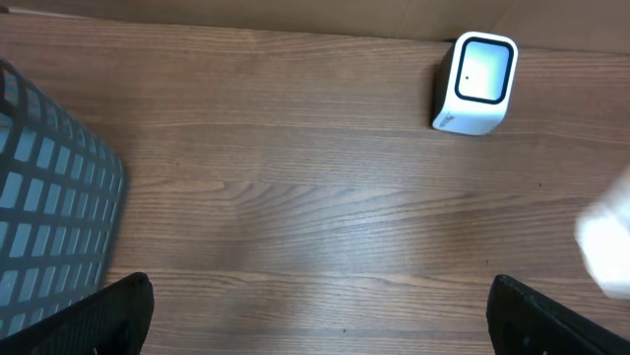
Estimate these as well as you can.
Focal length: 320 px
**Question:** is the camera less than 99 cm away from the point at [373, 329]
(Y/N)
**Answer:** Y.

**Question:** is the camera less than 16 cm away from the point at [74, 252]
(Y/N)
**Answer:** N.

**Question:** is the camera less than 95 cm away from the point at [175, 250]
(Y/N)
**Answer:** Y.

